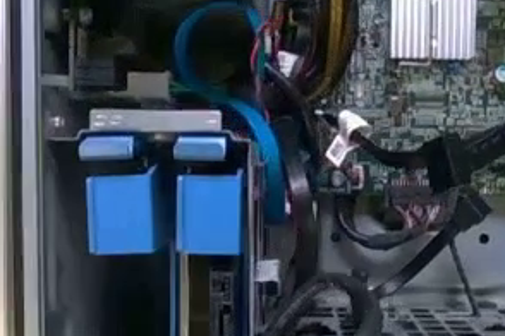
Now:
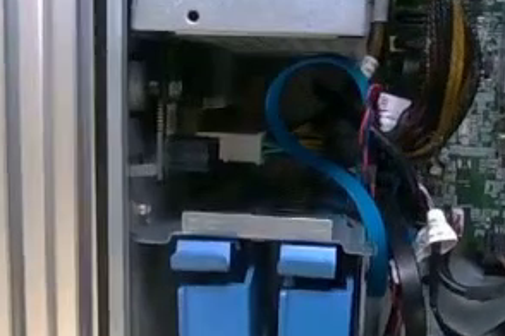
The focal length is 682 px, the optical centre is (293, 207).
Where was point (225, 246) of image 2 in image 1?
[128, 139]
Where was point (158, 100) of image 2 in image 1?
[70, 22]
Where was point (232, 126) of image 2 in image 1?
[143, 67]
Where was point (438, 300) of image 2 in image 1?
[345, 253]
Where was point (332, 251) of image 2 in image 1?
[222, 139]
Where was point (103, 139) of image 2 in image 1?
[18, 39]
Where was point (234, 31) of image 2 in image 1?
out of view
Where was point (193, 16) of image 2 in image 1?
out of view
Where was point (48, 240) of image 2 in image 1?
out of view
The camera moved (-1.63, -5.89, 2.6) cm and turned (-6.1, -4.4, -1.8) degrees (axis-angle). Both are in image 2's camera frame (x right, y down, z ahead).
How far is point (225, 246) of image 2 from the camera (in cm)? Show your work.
Same point in image 1: (128, 139)
Lens distortion: small
With the camera's turn undone = (128, 139) rotated by (6.1, 4.4, 1.8) degrees = (184, 62)
Parallax in y = 62 - 246 = -184 px
Pixels from centre = 62 - 207 = -145 px
Depth = (focal length · move down - pixels from centre · move ahead) / parallax = (682 · (-5.89) - (-145) · 2.6) / (-184) = (-4016.98 - (-377)) / (-184) = -3639.98 / (-184) = 19.8 cm
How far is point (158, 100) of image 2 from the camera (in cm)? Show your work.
Same point in image 1: (70, 22)
Lens distortion: small
With the camera's turn undone = (70, 22) rotated by (6.1, 4.4, 1.8) degrees = (127, -60)
Parallax in y = -60 - 100 = -160 px
Pixels from centre = -60 - 207 = -267 px
Depth = (focal length · move down - pixels from centre · move ahead) / parallax = (682 · (-5.89) - (-267) · 2.6) / (-160) = (-4016.98 - (-694.2)) / (-160) = -3322.78 / (-160) = 20.8 cm
